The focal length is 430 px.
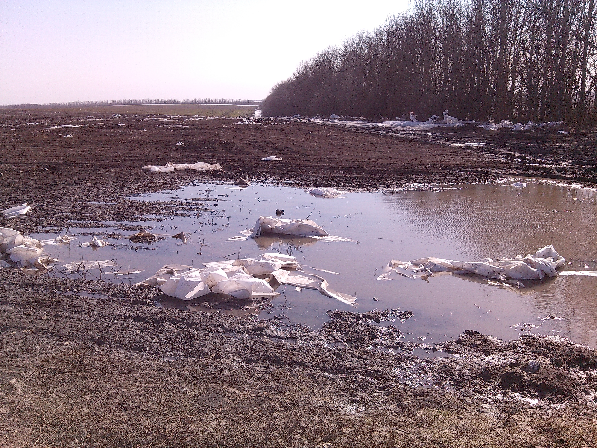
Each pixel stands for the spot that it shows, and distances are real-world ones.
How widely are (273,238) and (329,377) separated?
3.50 meters

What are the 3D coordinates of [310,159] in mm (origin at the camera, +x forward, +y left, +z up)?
(13258, -375, 2012)

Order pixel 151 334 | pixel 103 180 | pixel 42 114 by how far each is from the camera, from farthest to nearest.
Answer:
pixel 42 114 → pixel 103 180 → pixel 151 334

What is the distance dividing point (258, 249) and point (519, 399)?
3.58 metres

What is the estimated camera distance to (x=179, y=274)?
4414mm

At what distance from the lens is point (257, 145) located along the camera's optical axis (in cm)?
1645

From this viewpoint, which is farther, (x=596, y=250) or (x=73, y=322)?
(x=596, y=250)

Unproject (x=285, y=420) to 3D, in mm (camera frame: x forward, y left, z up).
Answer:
(2270, 67, -1046)

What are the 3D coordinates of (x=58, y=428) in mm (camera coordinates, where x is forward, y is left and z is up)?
(2168, 1217, -1040)

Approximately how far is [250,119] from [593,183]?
28640mm

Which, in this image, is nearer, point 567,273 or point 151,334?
point 151,334

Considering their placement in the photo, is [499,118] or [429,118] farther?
[429,118]

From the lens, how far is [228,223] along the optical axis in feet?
22.1

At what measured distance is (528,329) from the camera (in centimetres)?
351

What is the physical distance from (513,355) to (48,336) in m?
3.43

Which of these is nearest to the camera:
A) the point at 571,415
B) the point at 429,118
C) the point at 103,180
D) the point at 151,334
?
the point at 571,415

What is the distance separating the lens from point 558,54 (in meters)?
22.5

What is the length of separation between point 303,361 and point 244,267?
5.92 ft

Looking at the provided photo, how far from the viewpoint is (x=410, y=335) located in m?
3.39

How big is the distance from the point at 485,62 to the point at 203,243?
94.0 feet

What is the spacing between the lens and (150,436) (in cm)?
214

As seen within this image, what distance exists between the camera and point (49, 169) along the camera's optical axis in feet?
36.7

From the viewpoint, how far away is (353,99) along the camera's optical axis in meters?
43.6
